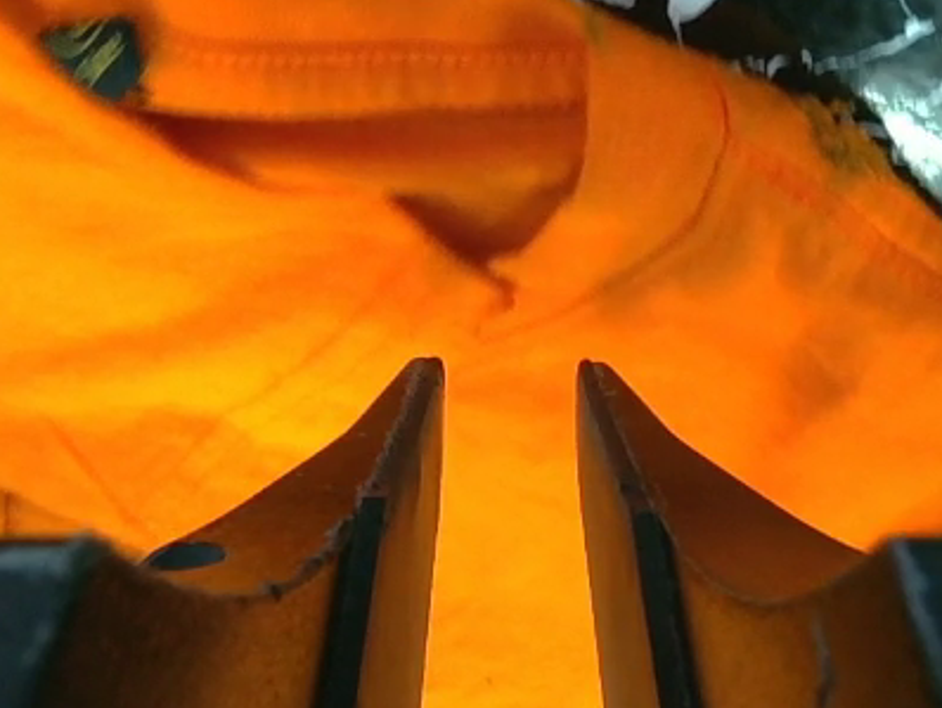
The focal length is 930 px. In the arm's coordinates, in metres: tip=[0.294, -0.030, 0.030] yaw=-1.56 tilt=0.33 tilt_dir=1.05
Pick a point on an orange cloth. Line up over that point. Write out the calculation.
Orange cloth: pixel (48, 311)
Where the gripper would land: (534, 315)
Gap right in the picture: about -0.104 m
Gap up in the picture: about -0.021 m
Picture right, in the arm's axes = (cos(yaw), sin(yaw)) = (cos(-1.56), sin(-1.56)) = (0.011, -1.000)
Picture up, in the arm's axes = (-sin(yaw), cos(yaw)) = (1.000, 0.011)
Move = gap right * picture right + gap up * picture up = -0.104 * (0.011, -1.000) + (-0.021) * (1.000, 0.011) = (-0.022, 0.104) m
Goal = tip + move = (0.294, -0.030) + (-0.022, 0.104) = (0.272, 0.074) m
Distance to move = sqrt((-0.022)^2 + 0.104^2) = 0.106 m
Lined up before moving (within 0.02 m)? 0.106 >= 0.02, so no
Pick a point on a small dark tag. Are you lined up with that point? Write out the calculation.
Small dark tag: pixel (100, 53)
Where the gripper would land: (534, 315)
Gap right in the picture: about -0.067 m
Gap up in the picture: about 0.046 m
Picture right, in the arm's axes = (cos(yaw), sin(yaw)) = (cos(-1.56), sin(-1.56)) = (0.011, -1.000)
Picture up, in the arm's axes = (-sin(yaw), cos(yaw)) = (1.000, 0.011)
Move = gap right * picture right + gap up * picture up = -0.067 * (0.011, -1.000) + 0.046 * (1.000, 0.011) = (0.045, 0.068) m
Goal = tip + move = (0.294, -0.030) + (0.045, 0.068) = (0.339, 0.038) m
Distance to move = sqrt(0.045^2 + 0.068^2) = 0.082 m
Lined up (within 0.02 m)? 0.082 >= 0.02, so no
